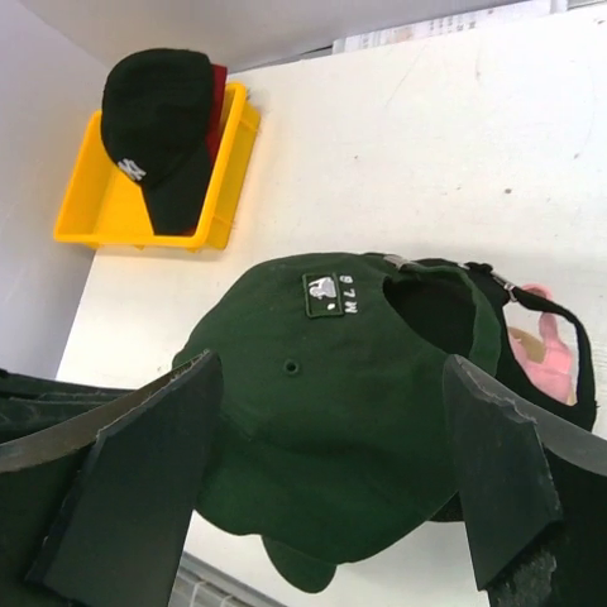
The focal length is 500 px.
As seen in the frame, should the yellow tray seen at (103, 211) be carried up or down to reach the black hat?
up
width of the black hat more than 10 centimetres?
yes
